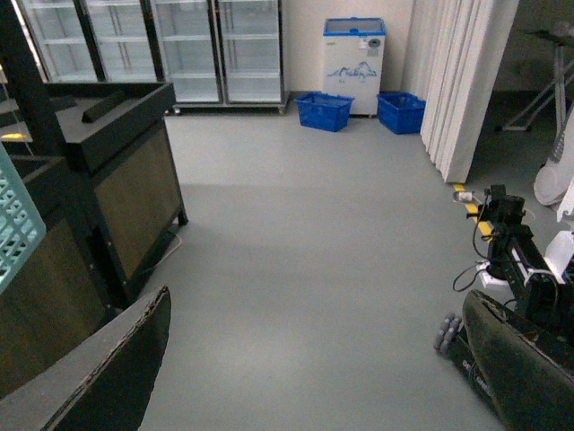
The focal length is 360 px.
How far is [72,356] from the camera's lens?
7.1 centimetres

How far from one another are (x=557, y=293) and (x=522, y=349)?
0.845 meters

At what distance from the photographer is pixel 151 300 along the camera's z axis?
0.292 ft

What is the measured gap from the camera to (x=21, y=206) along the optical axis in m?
0.511

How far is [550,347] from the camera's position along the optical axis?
7.5cm

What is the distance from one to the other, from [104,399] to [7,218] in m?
0.531

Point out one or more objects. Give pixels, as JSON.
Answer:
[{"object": "white curtain", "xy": [467, 82]}, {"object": "black counter", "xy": [116, 180]}, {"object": "basket", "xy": [14, 224]}, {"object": "white chest freezer", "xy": [353, 48]}]

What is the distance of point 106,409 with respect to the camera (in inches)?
2.80

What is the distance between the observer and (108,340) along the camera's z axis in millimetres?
75

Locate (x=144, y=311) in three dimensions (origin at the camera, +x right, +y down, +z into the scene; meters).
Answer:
(-0.034, 0.022, 0.085)

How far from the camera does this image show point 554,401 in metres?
0.070

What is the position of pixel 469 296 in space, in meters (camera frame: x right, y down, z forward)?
(0.051, 0.021, 0.099)

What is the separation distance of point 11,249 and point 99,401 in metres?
0.549

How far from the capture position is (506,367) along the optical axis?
83 millimetres
